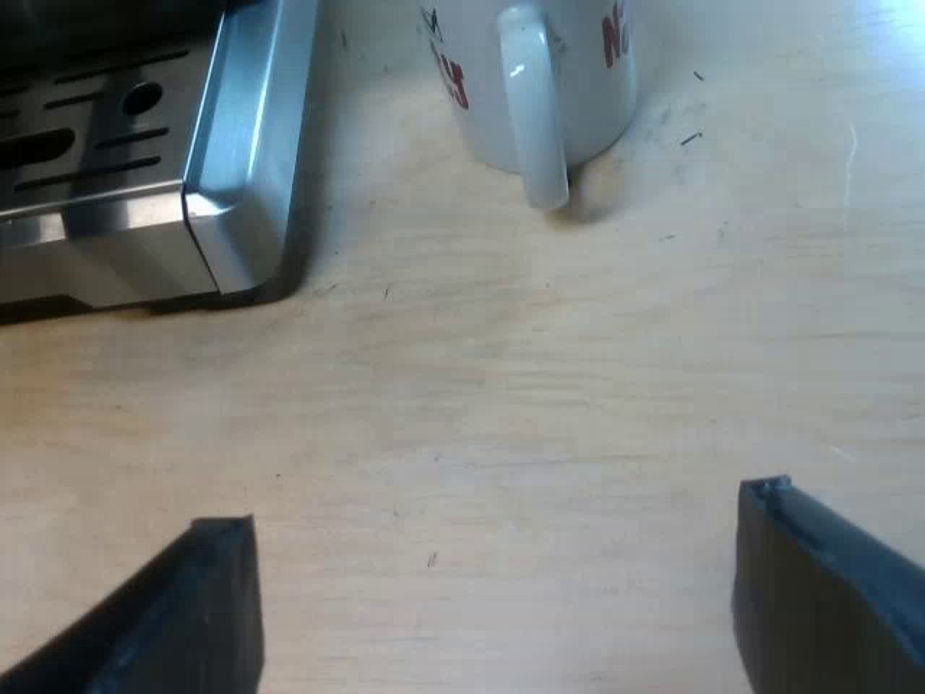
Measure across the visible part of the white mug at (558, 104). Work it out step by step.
Real size: about 7.5 cm
Endpoints: (454, 104), (633, 104)
Apparent size = 633 - 454 = 179 px
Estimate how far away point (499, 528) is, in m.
0.297
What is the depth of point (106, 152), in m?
0.360
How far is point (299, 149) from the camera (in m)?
0.420
